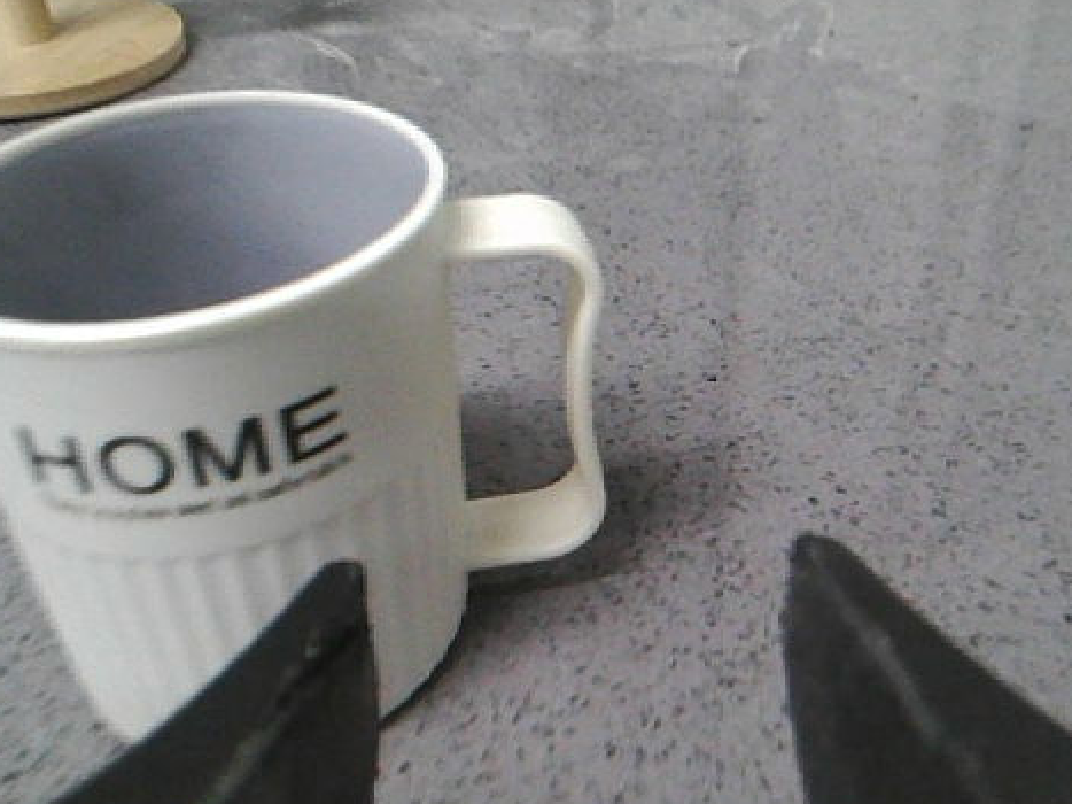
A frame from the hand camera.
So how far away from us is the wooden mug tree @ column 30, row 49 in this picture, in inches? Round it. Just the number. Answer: 19
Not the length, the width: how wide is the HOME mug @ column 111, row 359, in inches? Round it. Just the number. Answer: 4
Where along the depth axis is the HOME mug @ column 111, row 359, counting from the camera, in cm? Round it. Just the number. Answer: 15
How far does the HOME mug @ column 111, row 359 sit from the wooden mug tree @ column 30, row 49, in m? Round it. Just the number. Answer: 0.39
